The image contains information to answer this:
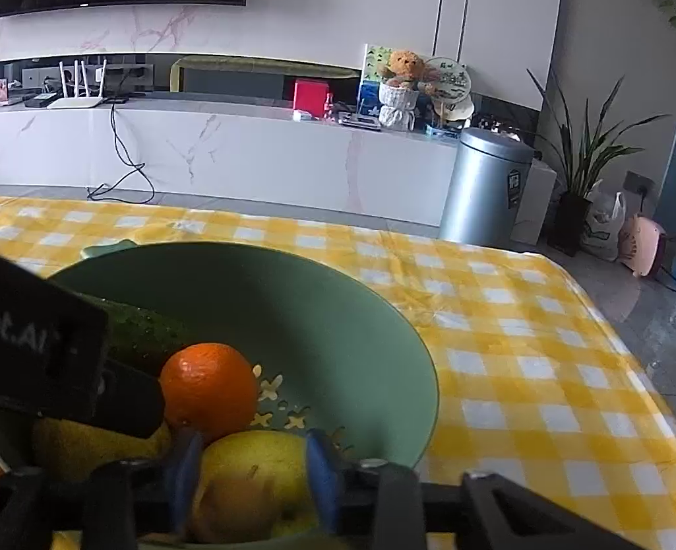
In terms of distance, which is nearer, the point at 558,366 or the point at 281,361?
the point at 281,361

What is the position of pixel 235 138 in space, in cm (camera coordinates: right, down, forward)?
(-33.5, -46.4, 160.6)

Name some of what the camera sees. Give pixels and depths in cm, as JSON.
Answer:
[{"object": "bowl", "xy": [328, 327], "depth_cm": 27.2}, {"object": "pear", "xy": [250, 488], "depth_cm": 16.0}]

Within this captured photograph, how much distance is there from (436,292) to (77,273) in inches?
12.31

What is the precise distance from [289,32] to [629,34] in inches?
57.07

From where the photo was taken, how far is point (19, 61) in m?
1.613

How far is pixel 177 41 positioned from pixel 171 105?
295 millimetres

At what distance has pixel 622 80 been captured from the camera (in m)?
1.767

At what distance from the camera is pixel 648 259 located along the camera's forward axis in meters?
1.778

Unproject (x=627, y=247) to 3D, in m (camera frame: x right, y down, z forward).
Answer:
(1.241, -0.141, 1.844)

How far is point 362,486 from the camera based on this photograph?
95 millimetres

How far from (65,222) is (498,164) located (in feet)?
4.205

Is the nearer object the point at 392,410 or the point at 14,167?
the point at 392,410

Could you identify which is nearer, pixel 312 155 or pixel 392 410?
pixel 392 410

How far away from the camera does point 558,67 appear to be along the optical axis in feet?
5.770

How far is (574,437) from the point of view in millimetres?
299

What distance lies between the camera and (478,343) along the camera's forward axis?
38.2 centimetres

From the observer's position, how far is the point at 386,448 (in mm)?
210
